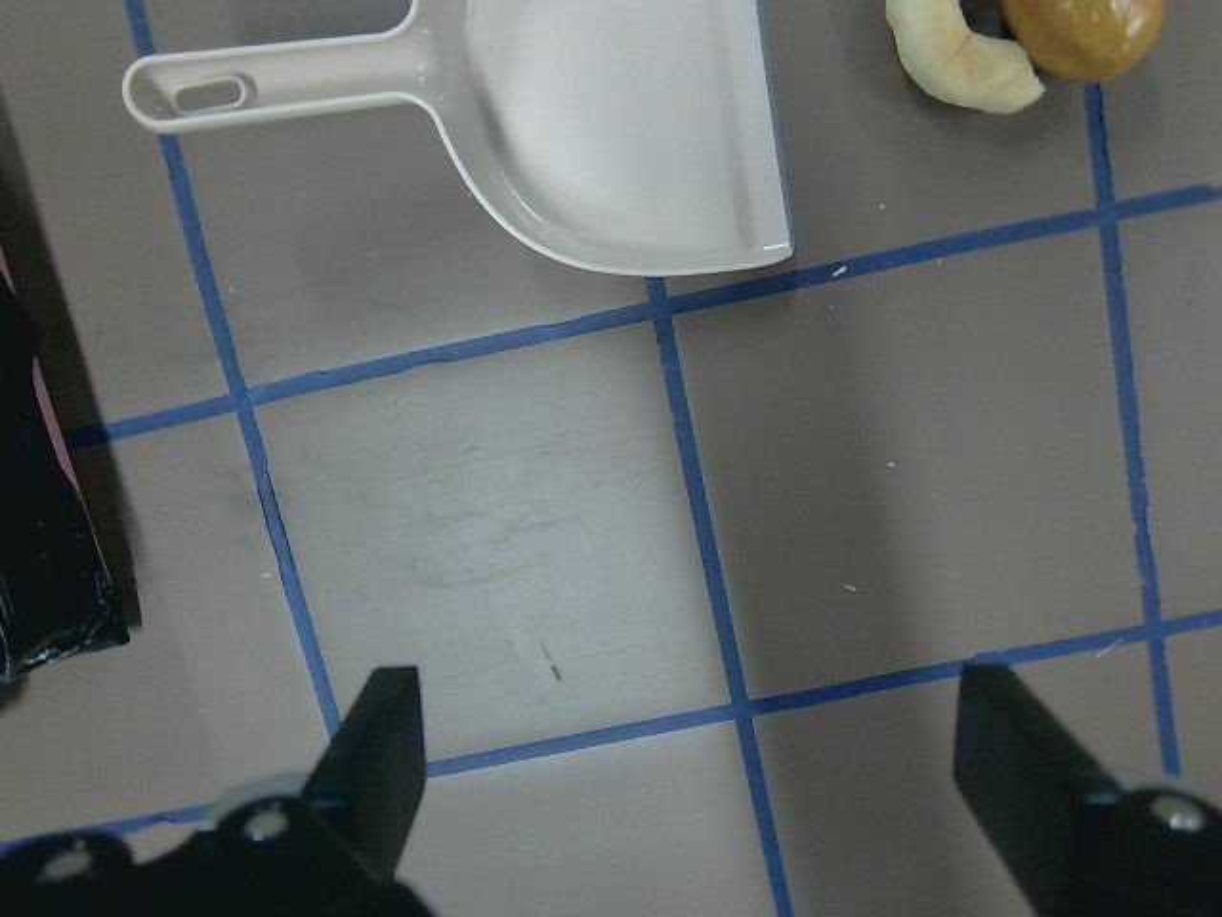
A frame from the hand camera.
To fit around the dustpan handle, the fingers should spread 3.1 cm.
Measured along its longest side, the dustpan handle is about 13.2 cm.
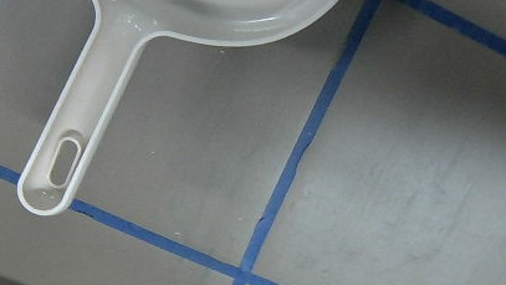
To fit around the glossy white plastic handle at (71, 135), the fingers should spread 3.1 cm.
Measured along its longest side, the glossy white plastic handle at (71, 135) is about 13.3 cm.
